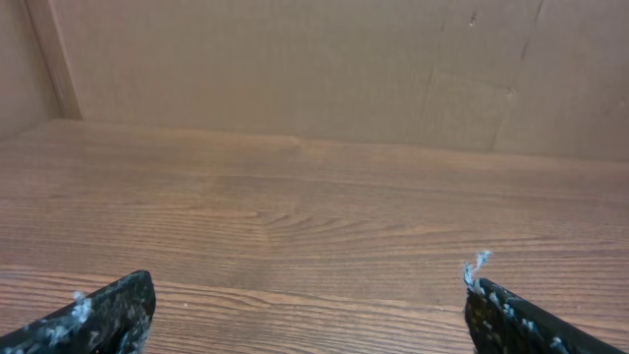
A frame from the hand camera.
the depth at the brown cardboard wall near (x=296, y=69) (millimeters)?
approximately 572 millimeters
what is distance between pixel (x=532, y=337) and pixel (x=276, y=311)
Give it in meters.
approximately 0.25 meters
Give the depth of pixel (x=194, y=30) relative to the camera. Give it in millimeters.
approximately 554 millimeters
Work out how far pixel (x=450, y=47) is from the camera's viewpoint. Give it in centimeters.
approximately 54 centimeters
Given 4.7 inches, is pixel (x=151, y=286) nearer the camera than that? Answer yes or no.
yes
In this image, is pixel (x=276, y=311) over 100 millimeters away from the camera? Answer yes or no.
yes
